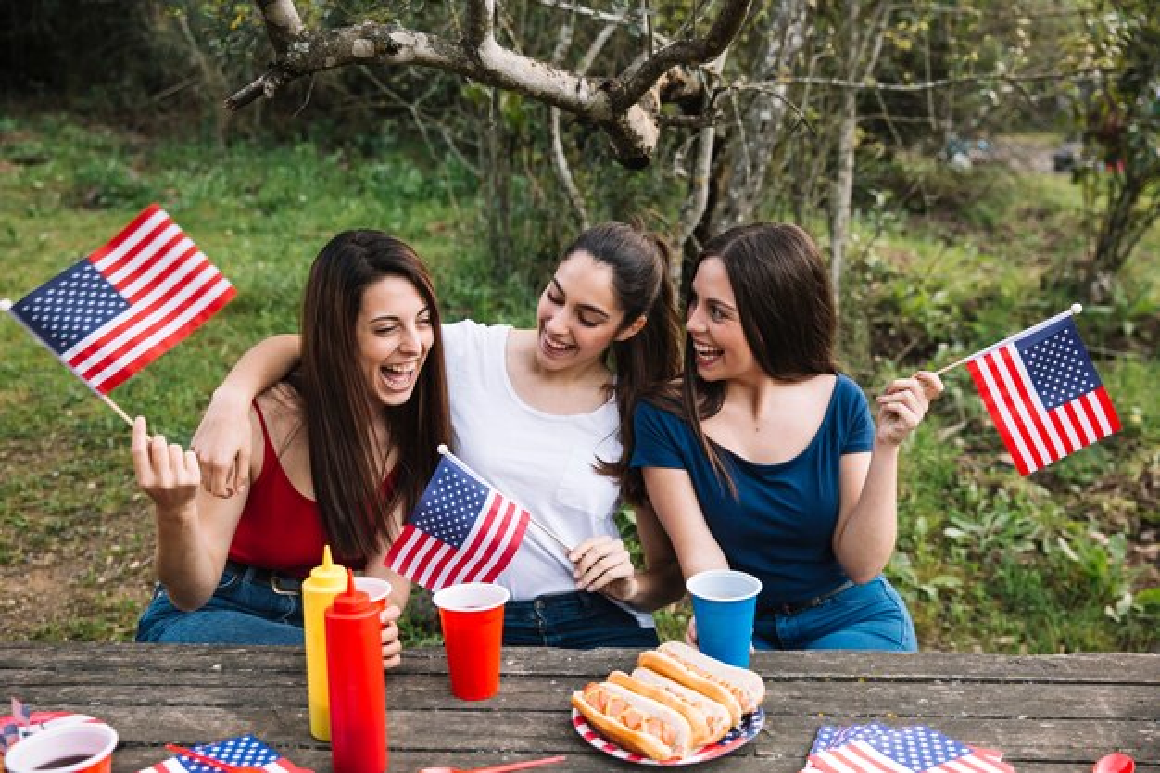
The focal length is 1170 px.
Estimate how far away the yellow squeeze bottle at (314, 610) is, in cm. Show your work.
Opposite edges: (329, 545), (309, 727)
True size ≈ 29.2 cm
Size in pixels = √((329 - 309)² + (727 - 545)²) = 183 px
Distance = focal length · true size / size in pixels = 1170 · 29.2 / 183 = 186.7 cm
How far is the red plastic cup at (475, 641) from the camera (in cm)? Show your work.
Opposite edges: (466, 583), (489, 699)
True size ≈ 20.7 cm
Size in pixels = √((489 - 466)² + (699 - 583)²) = 118 px
Distance = focal length · true size / size in pixels = 1170 · 20.7 / 118 = 205.2 cm
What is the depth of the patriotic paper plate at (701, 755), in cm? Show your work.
Opposite edges: (571, 724), (765, 725)
True size ≈ 31.7 cm
Size in pixels = √((765 - 571)² + (725 - 724)²) = 194 px
Distance = focal length · true size / size in pixels = 1170 · 31.7 / 194 = 191.2 cm
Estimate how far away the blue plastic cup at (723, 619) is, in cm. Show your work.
Opposite edges: (723, 568), (723, 663)
True size ≈ 17.3 cm
Size in pixels = 663 - 568 = 95 px
Distance = focal length · true size / size in pixels = 1170 · 17.3 / 95 = 213.1 cm
